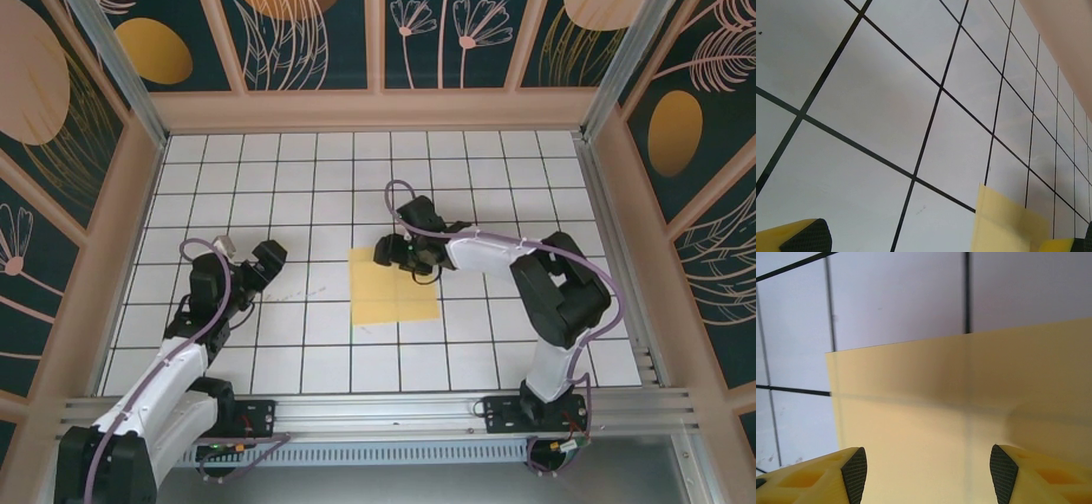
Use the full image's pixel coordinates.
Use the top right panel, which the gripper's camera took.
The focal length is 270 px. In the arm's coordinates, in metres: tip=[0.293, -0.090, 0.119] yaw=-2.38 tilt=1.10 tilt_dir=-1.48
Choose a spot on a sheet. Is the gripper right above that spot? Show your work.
Sheet: pixel (1002, 247)
Where the gripper would land: (818, 225)
Gap right in the picture: about 0.213 m
Gap up in the picture: about -0.027 m
Picture right, in the arm's axes = (cos(yaw), sin(yaw)) = (cos(-2.38), sin(-2.38)) = (-0.724, -0.690)
Picture up, in the arm's axes = (-sin(yaw), cos(yaw)) = (0.690, -0.724)
Move = gap right * picture right + gap up * picture up = 0.213 * (-0.724, -0.690) + (-0.027) * (0.690, -0.724) = (-0.173, -0.127) m
Goal = tip + move = (0.293, -0.090) + (-0.173, -0.127) = (0.120, -0.217) m
Length of the move = sqrt((-0.173)^2 + (-0.127)^2) = 0.215 m
Lined up (within 0.02 m)? 0.215 >= 0.02, so no
